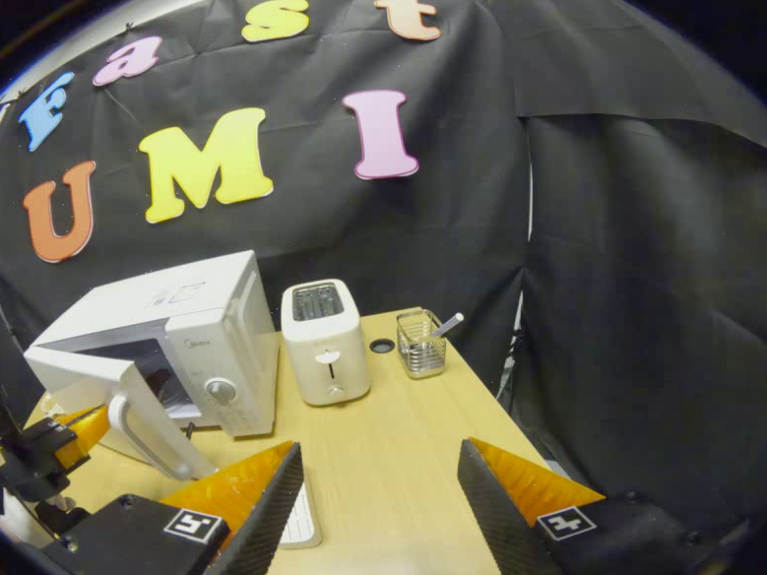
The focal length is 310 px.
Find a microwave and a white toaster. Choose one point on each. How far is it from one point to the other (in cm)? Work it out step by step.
Microwave: at (176, 343), depth ≈ 34.3 cm
White toaster: at (325, 343), depth ≈ 46.8 cm
Offset in the image plane ≈ 17.7 cm
Depth offset = 46.8 − 34.3 = 12.5 cm
Distance = √(offset in the image plane² + depth offset²) = √(17.7² + 12.5²) = 21.7 cm
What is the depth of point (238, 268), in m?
0.507
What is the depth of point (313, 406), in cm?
53.3
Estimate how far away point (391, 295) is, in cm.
92.5
